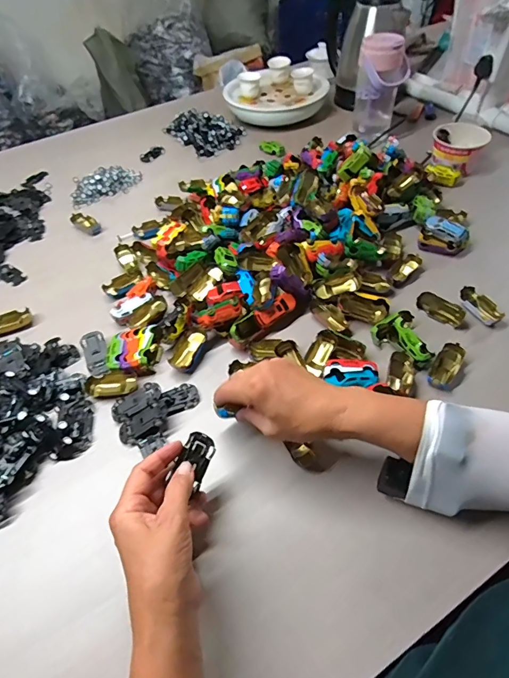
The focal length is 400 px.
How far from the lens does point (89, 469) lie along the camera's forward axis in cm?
44.9

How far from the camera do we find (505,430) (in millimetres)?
342

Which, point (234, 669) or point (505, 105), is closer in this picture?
point (234, 669)

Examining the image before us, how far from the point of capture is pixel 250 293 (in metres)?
0.561

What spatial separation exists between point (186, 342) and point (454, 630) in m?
0.403

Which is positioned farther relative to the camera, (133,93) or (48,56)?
(48,56)

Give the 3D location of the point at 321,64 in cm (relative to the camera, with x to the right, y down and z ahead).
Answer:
(17.1, -70.2, 102.5)

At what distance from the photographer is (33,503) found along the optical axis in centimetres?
42.8

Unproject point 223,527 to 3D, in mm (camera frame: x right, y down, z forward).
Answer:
(-31, 191, 405)

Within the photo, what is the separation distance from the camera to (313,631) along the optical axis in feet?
1.175

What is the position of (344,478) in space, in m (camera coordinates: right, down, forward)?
(0.094, 0.145, 0.418)

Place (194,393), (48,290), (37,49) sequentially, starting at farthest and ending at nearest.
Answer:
1. (37,49)
2. (48,290)
3. (194,393)

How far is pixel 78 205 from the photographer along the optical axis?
79.5 cm

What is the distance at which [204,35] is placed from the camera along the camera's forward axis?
203.6 centimetres

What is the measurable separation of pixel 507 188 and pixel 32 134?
2097mm

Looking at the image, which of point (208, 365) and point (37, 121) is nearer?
point (208, 365)

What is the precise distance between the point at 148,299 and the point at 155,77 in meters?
2.080

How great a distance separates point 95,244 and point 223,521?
525 mm

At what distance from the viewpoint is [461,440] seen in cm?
34.3

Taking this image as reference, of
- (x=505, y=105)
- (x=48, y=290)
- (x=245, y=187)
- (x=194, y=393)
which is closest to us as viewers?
(x=194, y=393)

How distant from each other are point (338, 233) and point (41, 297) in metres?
0.475

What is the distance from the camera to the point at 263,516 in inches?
16.19

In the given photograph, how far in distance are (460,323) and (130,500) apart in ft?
1.517
